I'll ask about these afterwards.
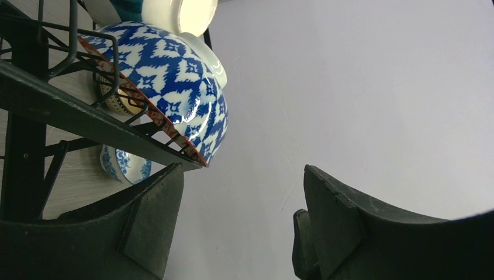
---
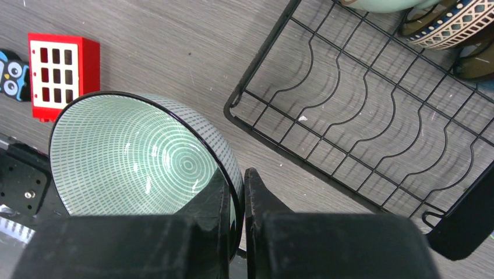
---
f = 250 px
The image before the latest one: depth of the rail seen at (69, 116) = 0.09 m
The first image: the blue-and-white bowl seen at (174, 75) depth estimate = 0.13 m
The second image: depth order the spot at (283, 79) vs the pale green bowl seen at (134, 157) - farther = The spot at (283, 79)
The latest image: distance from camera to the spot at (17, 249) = 0.36 m
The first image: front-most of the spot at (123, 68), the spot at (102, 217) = The spot at (102, 217)
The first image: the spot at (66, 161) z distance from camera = 0.38 m
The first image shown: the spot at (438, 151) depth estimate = 0.59 m
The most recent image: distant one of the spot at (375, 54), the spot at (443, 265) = The spot at (443, 265)
